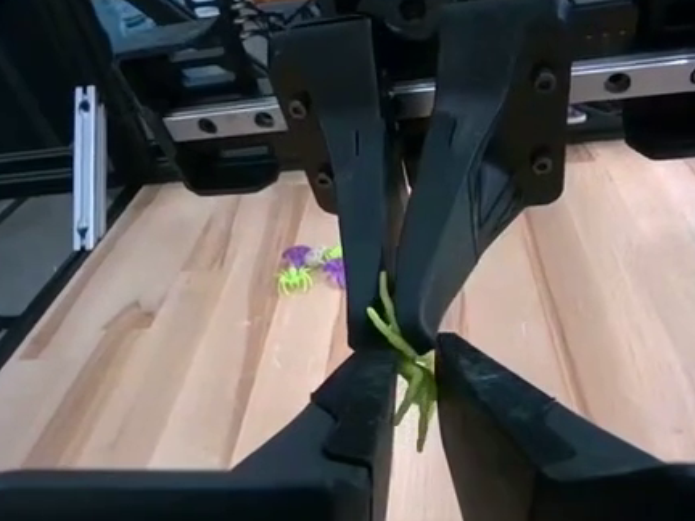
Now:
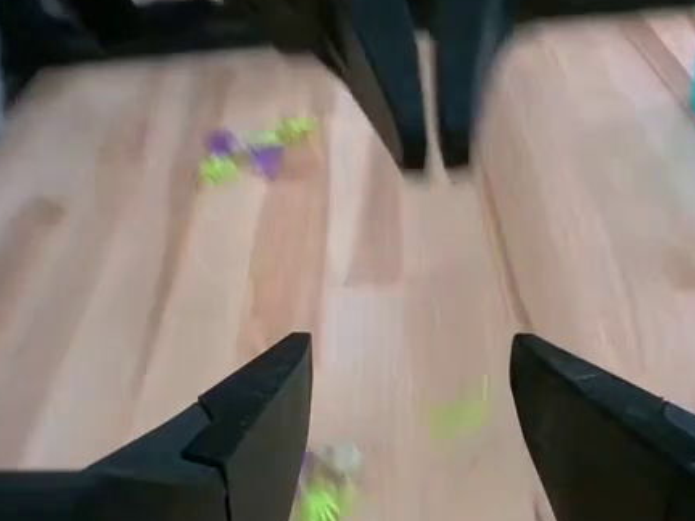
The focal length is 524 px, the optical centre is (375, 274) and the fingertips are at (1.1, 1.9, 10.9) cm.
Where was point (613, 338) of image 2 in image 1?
[690, 454]
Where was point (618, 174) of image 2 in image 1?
[682, 290]
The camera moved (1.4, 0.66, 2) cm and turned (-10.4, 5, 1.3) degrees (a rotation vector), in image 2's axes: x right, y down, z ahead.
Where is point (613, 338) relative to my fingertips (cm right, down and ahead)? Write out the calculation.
In image 1: (690, 454)
Lens distortion: small
Corrected for the turn = (690, 454) rotated by (10.4, -5, -1.3) degrees = (622, 341)
Shift in x = 622 - 613 = 9 px, too small to triangulate
Estimated depth: about 24.6 cm
Right of the camera = (x - centre x) * depth / focal length = (613 - 375) * 24.6 / 524 = 11.2 cm
Down from the camera = (y - centre y) * depth / focal length = (338 - 274) * 24.6 / 524 = 3.0 cm
Offset = (right, down, depth) - fingertips = (11.2, 3.0, 24.6) - (1.1, 1.9, 10.9) = (10.1, 1.1, 13.7) cm
Between the fingers? no
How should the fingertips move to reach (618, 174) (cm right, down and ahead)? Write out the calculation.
In image 1: (682, 290)
Lens distortion: small, but the shift is too small to rely on once the turn is undone
Estimated depth: about 32.0 cm
Right of the camera: about 15.0 cm
Down from the camera: about -6.2 cm
Offset = (right, down, depth) - fingertips = (15.0, -6.2, 32.0) - (1.1, 1.9, 10.9) = (13.9, -8.1, 21.1) cm
Between the fingers? no
